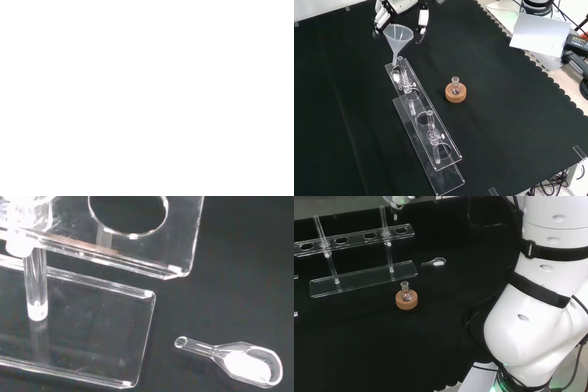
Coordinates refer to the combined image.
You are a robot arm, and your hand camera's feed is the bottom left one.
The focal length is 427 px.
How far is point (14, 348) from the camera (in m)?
0.364
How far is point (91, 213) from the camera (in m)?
0.237
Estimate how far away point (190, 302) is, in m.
0.436
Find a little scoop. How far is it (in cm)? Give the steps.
Location: (240, 360)
Edges: (175, 341), (282, 373)
Size in the image = sqrt((282 - 175)^2 + (373 - 341)^2) = 112 px
True size: about 10.6 cm
Depth = focal length * true size / size in the image = 427 * 10.6 / 112 = 40.4 cm
